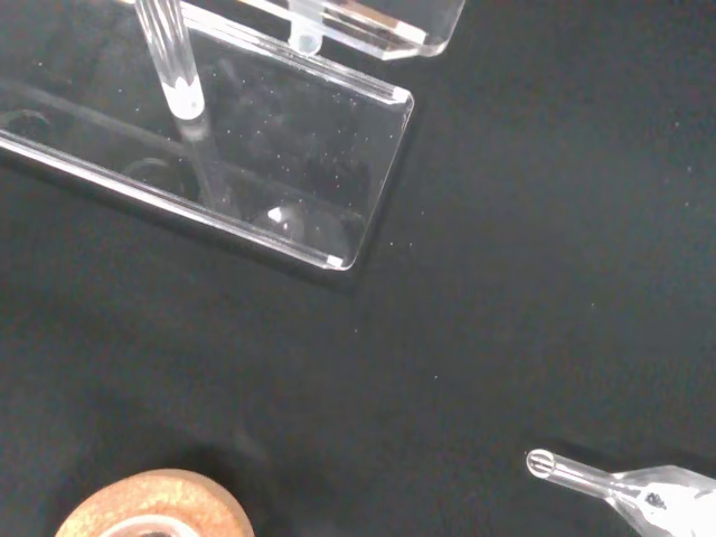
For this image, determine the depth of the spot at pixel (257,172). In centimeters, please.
31.7 centimeters
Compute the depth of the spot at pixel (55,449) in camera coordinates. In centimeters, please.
28.3 centimeters
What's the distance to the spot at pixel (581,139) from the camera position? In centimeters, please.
34.0 centimeters
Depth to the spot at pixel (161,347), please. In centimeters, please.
29.7 centimeters
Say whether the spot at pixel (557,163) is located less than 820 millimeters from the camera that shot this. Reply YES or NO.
YES
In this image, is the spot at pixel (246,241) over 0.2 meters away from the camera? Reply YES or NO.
YES
